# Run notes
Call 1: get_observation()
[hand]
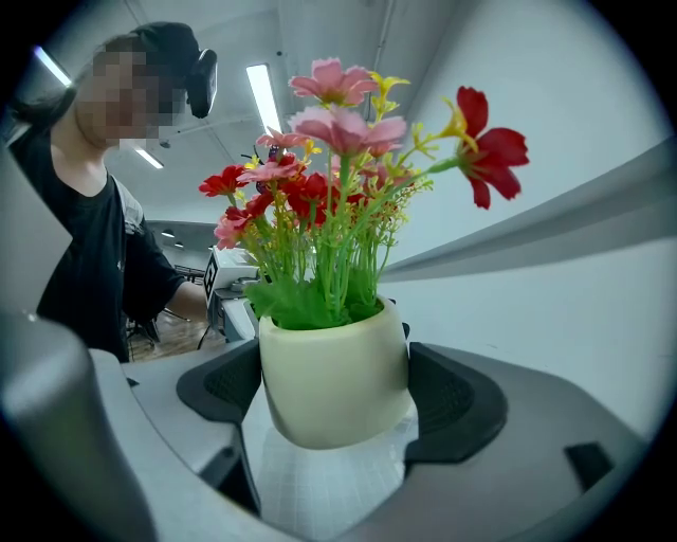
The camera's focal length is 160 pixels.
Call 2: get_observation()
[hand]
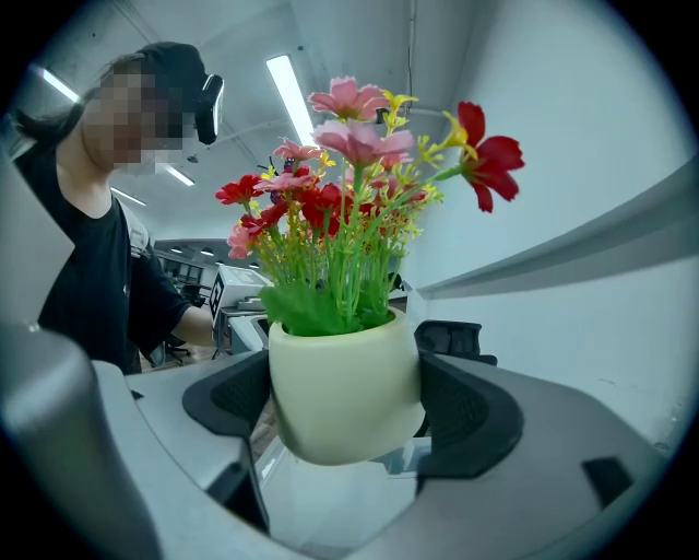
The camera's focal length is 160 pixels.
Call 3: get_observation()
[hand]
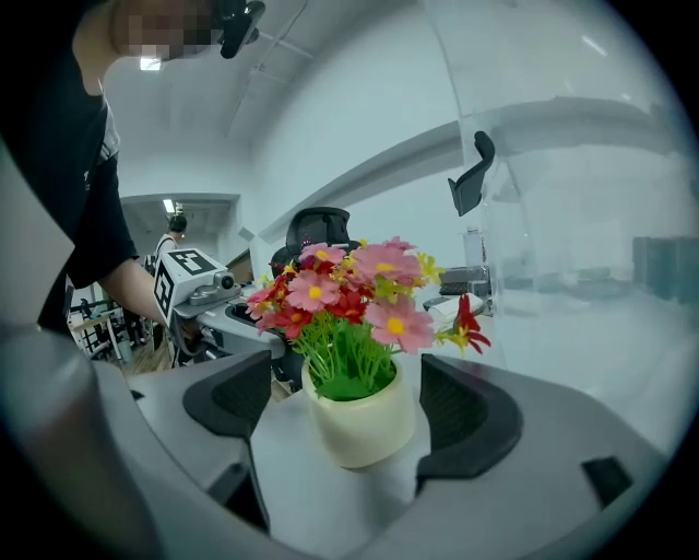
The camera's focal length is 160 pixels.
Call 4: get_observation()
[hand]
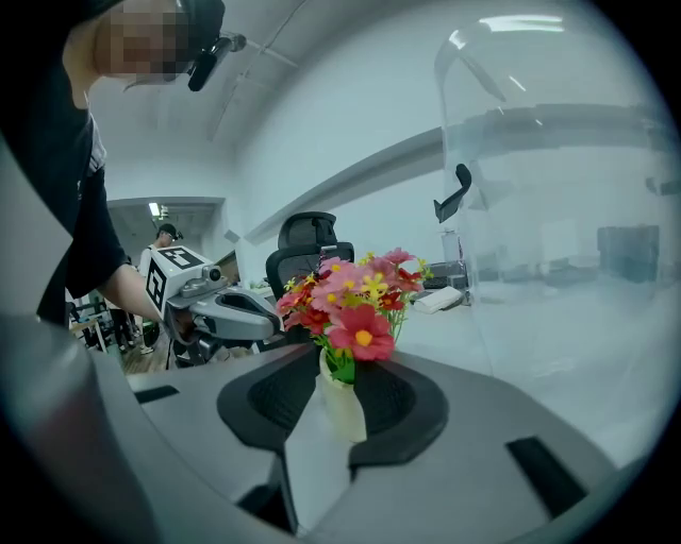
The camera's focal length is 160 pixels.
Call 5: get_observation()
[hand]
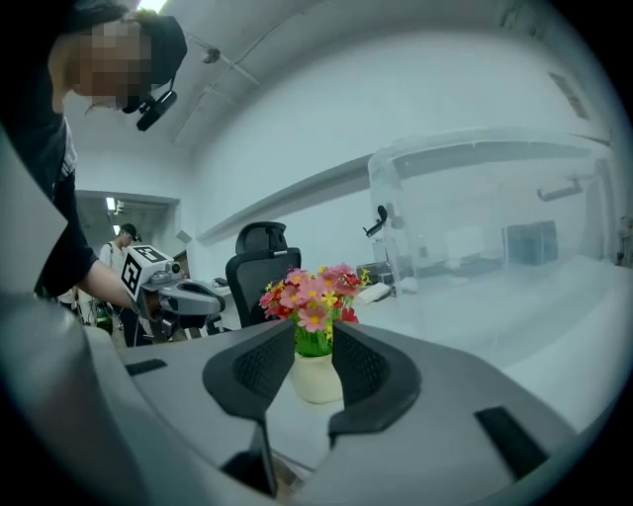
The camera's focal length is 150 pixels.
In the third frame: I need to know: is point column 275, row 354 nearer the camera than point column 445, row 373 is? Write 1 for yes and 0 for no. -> 0
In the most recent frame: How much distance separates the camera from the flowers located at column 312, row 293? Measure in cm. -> The depth is 17.6 cm.
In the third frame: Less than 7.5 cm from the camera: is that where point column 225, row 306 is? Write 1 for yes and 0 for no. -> 0
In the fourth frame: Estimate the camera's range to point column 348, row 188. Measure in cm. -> Roughly 110.1 cm from the viewpoint.
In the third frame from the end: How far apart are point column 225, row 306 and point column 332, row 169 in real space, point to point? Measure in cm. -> Straight line: 115.4 cm.
